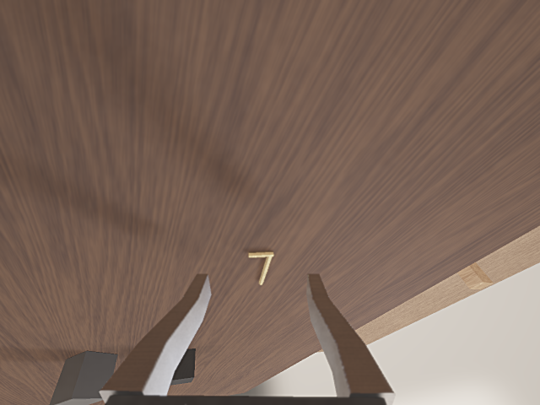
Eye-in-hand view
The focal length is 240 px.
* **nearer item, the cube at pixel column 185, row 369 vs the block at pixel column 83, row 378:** The block
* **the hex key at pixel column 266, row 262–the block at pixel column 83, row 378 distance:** 21.4cm
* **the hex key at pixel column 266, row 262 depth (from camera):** 15.9cm
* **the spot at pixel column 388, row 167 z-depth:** 11.7cm
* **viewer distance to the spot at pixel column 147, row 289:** 16.3cm
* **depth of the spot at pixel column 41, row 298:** 14.9cm
